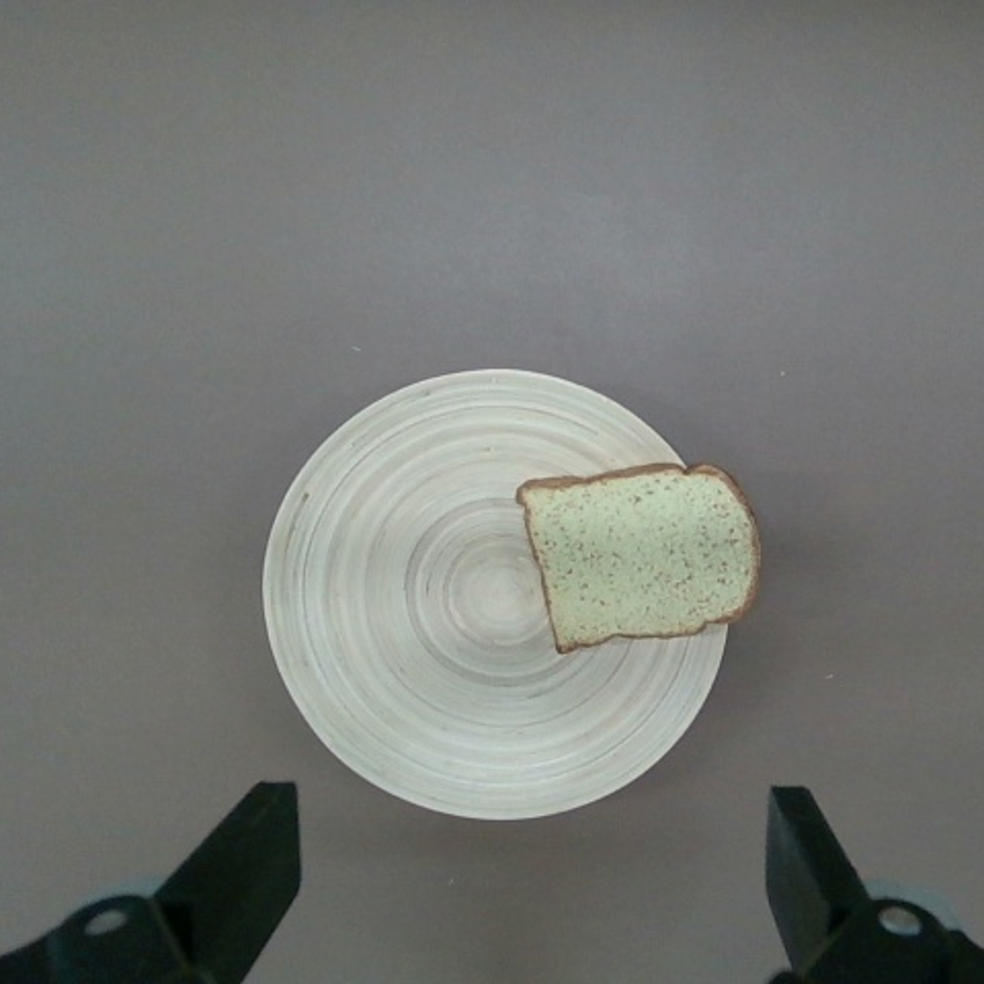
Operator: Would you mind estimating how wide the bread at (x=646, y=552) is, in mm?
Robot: 137
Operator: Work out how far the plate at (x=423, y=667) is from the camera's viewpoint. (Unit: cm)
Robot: 54
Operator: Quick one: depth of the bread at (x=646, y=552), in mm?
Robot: 496
